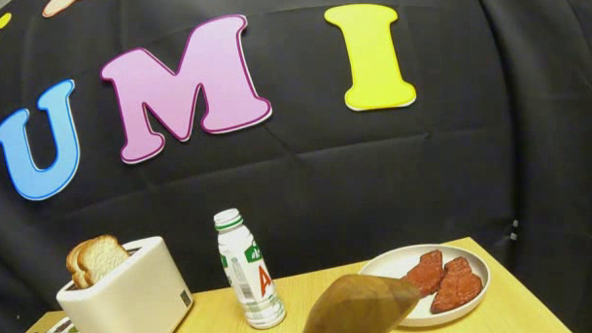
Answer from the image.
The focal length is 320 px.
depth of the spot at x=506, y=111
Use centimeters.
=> approximately 67.4 cm
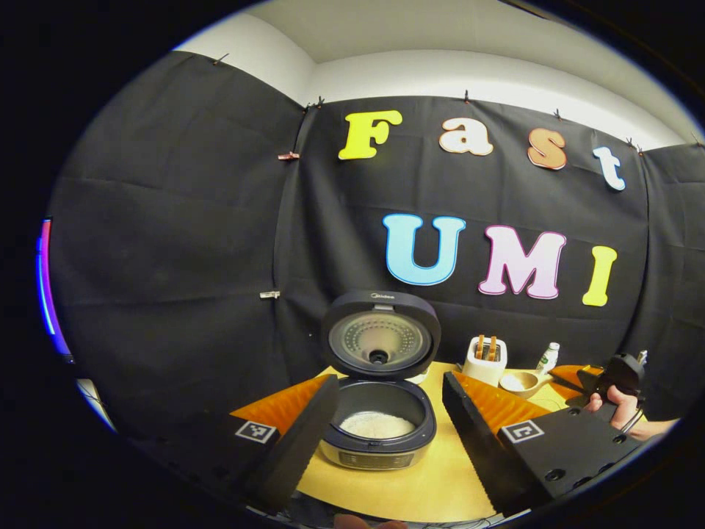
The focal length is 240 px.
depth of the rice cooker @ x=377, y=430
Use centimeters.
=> approximately 40.5 cm
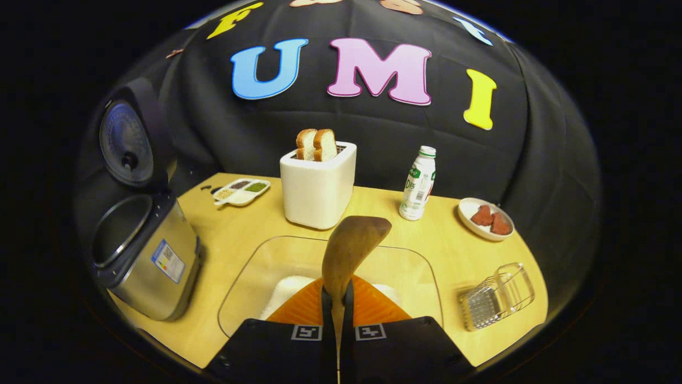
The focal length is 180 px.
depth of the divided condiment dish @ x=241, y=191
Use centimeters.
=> approximately 48.6 cm
